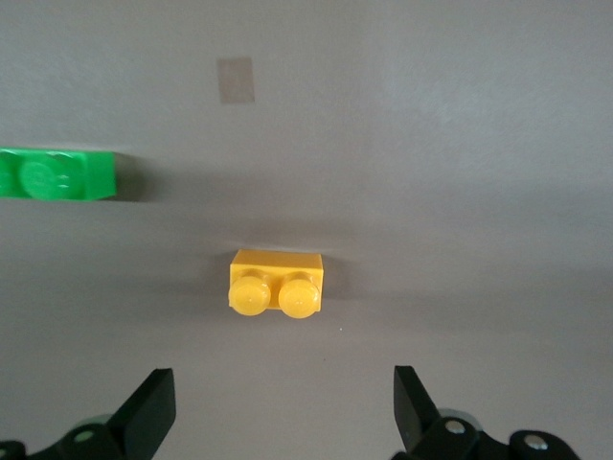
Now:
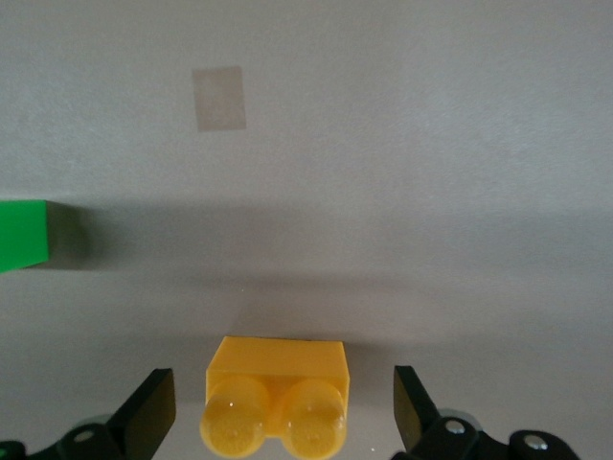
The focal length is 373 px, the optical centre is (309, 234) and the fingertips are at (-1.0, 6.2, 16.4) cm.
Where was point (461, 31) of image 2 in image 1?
[407, 34]
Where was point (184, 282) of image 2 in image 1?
[211, 211]
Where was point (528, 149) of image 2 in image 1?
[453, 120]
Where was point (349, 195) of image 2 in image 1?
[326, 151]
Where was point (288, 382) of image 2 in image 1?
[283, 274]
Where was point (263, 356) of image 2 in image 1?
[267, 259]
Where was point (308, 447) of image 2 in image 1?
[294, 309]
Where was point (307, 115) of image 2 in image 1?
[298, 94]
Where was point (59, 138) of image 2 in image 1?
[122, 107]
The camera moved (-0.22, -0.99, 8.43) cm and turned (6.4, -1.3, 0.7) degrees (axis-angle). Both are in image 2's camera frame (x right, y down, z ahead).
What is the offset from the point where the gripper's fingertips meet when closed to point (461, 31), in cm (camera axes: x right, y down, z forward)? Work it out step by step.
In image 1: (407, 34)
Lens distortion: small
With the camera's turn undone = (407, 34) rotated by (-6.4, 1.3, -0.7) degrees = (409, 83)
Shift in x = 409 - 461 = -52 px
Pixels from centre = 409 - 309 = 100 px
Depth = (focal length * move right - pixels from centre * move ahead) / shift = (373 * (-0.22) - 100 * 8.43) / (-52) = (-82.06 - 843) / (-52) = -925.06 / (-52) = 17.8 cm
Right of the camera = (x - centre x) * depth / focal length = (461 - 309) * 17.8 / 373 = 7.3 cm
Down from the camera = (y - centre y) * depth / focal length = (31 - 234) * 17.8 / 373 = -9.7 cm
Offset = (right, down, depth) - fingertips = (7.3, -9.7, 17.8) - (-1.0, 6.2, 16.4) = (8.3, -15.9, 1.4) cm
Between the fingers? no
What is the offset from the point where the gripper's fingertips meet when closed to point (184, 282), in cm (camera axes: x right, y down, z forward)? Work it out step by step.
In image 1: (211, 211)
Lens distortion: small
With the camera's turn undone = (211, 211) rotated by (-6.4, 1.3, -0.7) degrees = (220, 254)
Shift in x = 220 - 184 = 36 px
Pixels from centre = 220 - 309 = -89 px
Depth = (focal length * move right - pixels from centre * move ahead) / shift = (373 * (-0.22) - (-89) * 8.43) / 36 = (-82.06 - (-750.27)) / 36 = 668.21 / 36 = 18.6 cm
Right of the camera = (x - centre x) * depth / focal length = (184 - 309) * 18.6 / 373 = -6.2 cm
Down from the camera = (y - centre y) * depth / focal length = (282 - 234) * 18.6 / 373 = 2.4 cm
Offset = (right, down, depth) - fingertips = (-6.2, 2.4, 18.6) - (-1.0, 6.2, 16.4) = (-5.2, -3.8, 2.2) cm
Between the fingers? no
